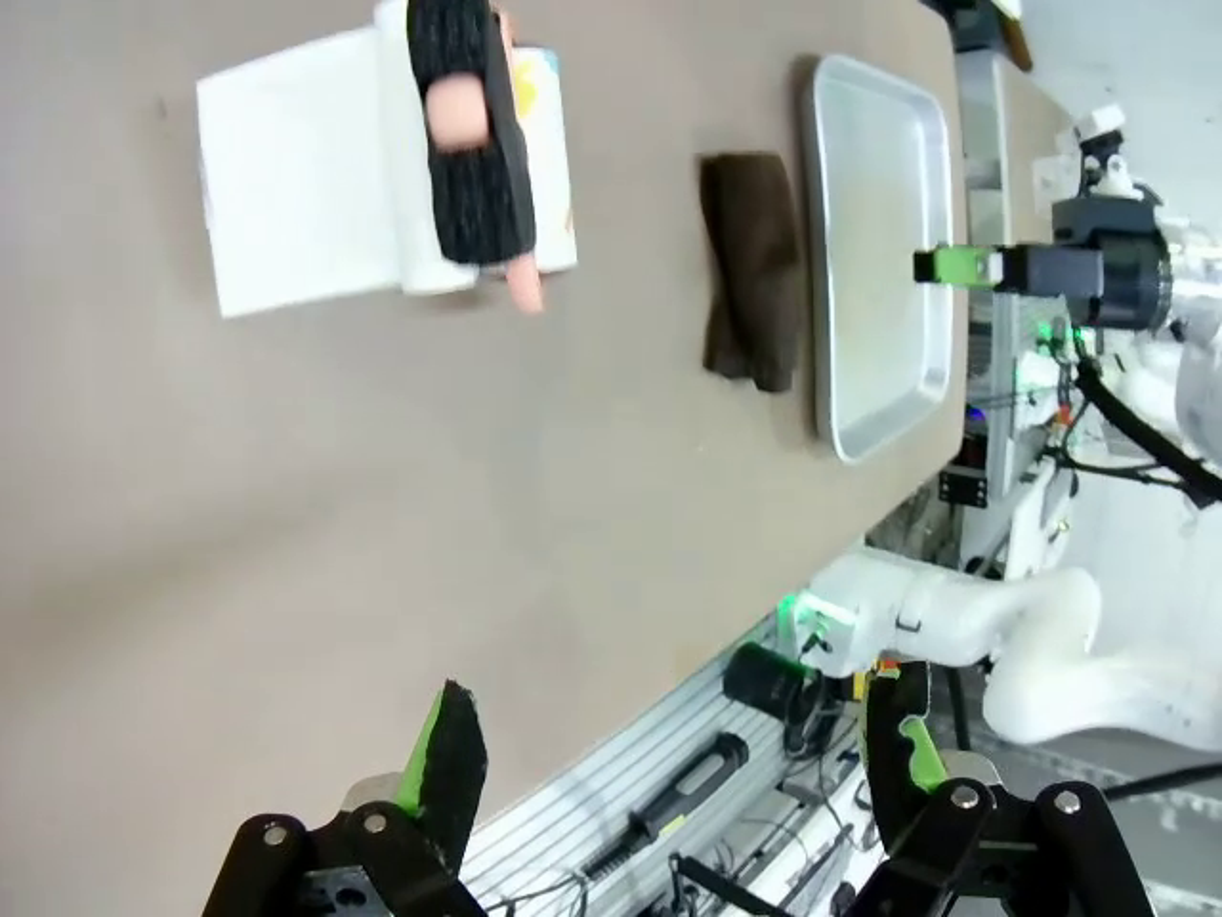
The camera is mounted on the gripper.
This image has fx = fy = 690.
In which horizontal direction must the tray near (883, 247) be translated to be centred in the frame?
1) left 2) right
1
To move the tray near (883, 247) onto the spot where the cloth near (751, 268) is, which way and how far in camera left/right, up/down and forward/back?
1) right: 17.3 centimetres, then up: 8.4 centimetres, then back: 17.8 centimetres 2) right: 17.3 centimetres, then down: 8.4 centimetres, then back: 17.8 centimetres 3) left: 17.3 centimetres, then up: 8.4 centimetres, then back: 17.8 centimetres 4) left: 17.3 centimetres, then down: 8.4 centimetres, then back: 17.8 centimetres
4
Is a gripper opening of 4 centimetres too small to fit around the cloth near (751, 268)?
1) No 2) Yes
2
